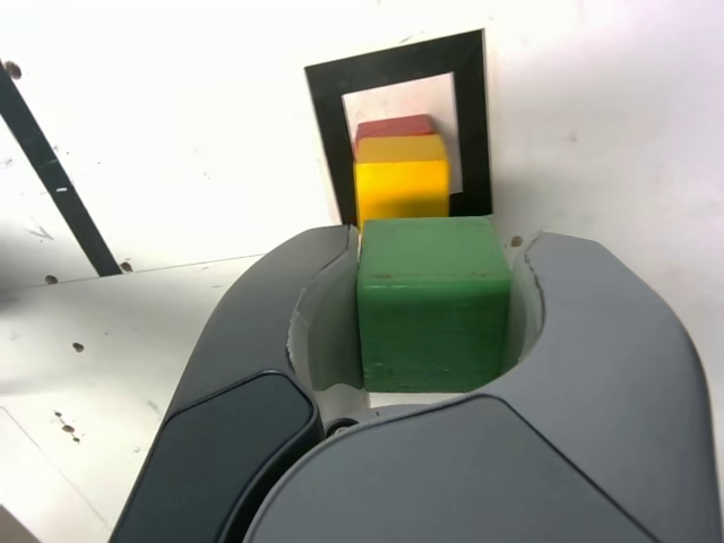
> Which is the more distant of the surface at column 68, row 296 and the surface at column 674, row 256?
The surface at column 68, row 296 is further.
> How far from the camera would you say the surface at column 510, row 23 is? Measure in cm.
Roughly 22.6 cm.
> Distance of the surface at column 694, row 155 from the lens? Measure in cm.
Looks like 25.5 cm.
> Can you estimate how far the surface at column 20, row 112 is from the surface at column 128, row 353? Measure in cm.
I get 19.4 cm.
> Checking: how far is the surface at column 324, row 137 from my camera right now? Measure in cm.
I'd estimate 26.3 cm.
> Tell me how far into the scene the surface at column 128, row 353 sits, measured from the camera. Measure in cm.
Depth: 36.8 cm.
